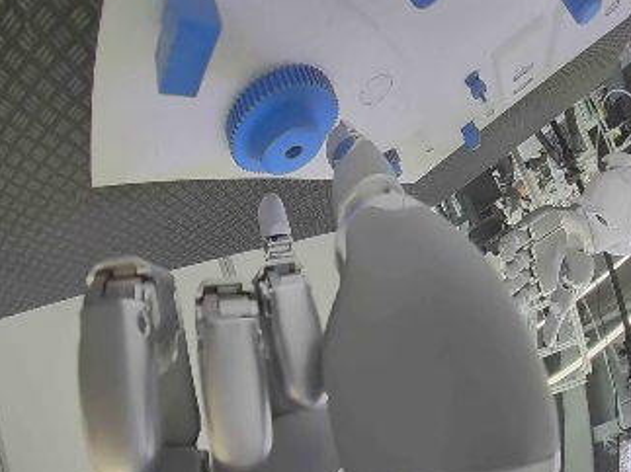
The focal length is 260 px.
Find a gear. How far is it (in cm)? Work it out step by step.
Location: (284, 116)
Edge pixels: (237, 164), (325, 76)
Size in pixels = sqrt((325 - 237)^2 + (164 - 76)^2) = 124 px
Physical size: about 5.8 cm
Depth = focal length * physical size / size in pixels = 260 * 5.8 / 124 = 12.2 cm
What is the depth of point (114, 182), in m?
0.104
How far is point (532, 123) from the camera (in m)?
0.450
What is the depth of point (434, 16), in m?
0.117
